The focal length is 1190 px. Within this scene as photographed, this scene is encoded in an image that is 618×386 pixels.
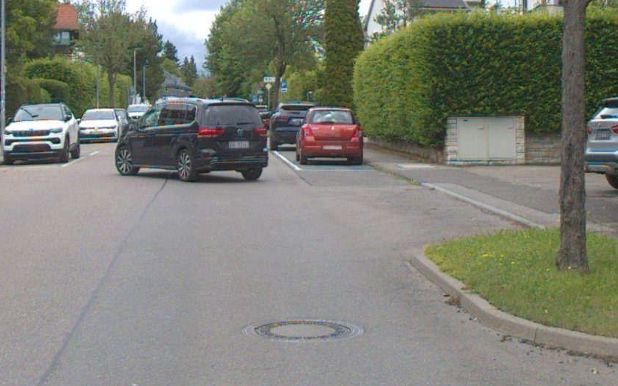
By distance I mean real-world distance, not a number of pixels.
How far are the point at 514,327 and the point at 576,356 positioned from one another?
787 mm

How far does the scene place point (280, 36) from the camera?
204 ft

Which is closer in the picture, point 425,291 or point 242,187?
point 425,291

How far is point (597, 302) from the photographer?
338 inches

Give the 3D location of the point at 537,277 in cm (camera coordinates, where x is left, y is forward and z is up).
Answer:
(-184, 976, -65)

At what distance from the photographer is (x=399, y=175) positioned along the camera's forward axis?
26.3 m

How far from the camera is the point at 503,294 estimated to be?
9033 mm

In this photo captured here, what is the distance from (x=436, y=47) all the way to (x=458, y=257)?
20.2m

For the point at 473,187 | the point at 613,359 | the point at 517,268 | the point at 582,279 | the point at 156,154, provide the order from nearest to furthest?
the point at 613,359 → the point at 582,279 → the point at 517,268 → the point at 473,187 → the point at 156,154

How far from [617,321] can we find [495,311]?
1028mm

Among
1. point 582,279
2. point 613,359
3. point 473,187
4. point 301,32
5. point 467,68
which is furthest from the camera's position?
point 301,32

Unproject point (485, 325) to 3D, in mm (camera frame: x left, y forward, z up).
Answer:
(-1241, 8542, -883)

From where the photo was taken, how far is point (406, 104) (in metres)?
33.4

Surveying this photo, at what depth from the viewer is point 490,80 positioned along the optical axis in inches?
1214

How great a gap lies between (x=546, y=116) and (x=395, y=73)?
5196 mm

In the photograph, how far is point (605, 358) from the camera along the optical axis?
7.43 meters

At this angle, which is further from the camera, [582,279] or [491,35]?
[491,35]

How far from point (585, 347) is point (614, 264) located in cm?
330

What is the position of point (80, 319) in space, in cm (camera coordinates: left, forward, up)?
(168, 878, -88)

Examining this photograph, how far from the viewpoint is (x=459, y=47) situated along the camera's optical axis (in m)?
30.8

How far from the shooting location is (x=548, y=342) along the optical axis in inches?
311

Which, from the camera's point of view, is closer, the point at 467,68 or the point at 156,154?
the point at 156,154

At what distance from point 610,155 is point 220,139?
7.96m
